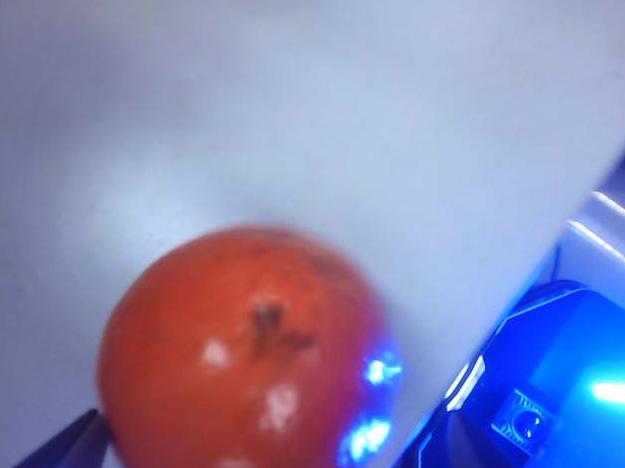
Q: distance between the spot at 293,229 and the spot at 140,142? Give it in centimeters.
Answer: 7.0 cm.
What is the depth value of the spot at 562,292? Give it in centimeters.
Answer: 72.5 cm.
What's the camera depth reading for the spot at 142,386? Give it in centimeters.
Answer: 9.6 cm.
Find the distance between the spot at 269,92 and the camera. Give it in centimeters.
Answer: 18.4 cm.
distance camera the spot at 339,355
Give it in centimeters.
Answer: 10.5 cm.
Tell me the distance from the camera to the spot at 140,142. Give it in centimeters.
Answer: 18.1 cm.
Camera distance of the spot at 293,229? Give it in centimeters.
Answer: 17.3 cm.
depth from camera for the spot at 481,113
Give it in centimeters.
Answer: 18.0 cm.
